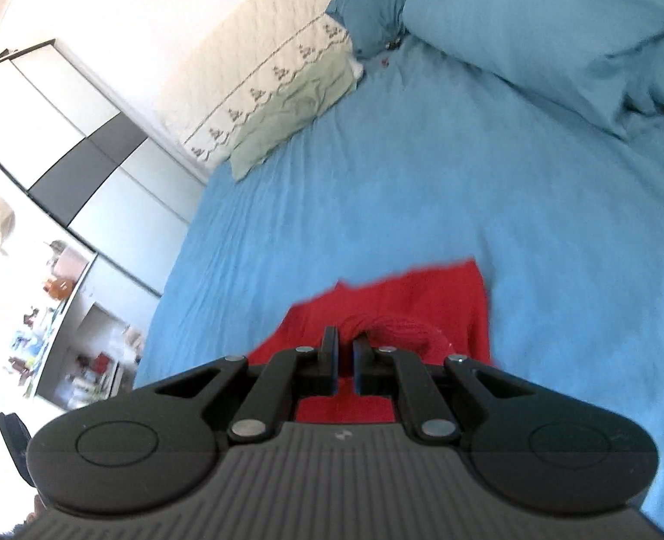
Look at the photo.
**Question:** Could you estimate how much farther the spot at pixel <185, 196> is from the camera than the spot at pixel <107, 158>?
**Answer:** Close to 0.38 metres.

**Question:** From the camera, how far is the spot at pixel <227, 105>?
**Answer:** Roughly 1.33 metres.

**Question:** Distance, the spot at pixel <227, 105> to the spot at pixel <314, 13>?
**Answer:** I get 0.60 metres.

**Question:** closest to cam between the spot at pixel <314, 13> and the spot at pixel <243, 116>?
**Answer:** The spot at pixel <314, 13> is closest.

**Question:** Please tell me the depth of the spot at pixel <170, 204> as seen from the camera.
**Answer:** Roughly 1.43 metres from the viewpoint.

**Question:** For the log: distance between the spot at pixel <185, 196> and the spot at pixel <243, 116>?
**Answer:** It's about 0.52 metres.

